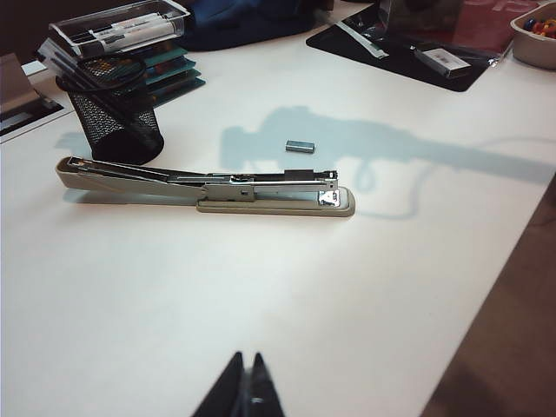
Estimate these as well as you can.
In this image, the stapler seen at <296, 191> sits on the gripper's right.
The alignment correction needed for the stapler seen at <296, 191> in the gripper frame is 0.018 m to the right and 0.094 m down.
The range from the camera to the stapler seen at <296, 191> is 0.391 m.
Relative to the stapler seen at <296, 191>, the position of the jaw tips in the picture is lower.
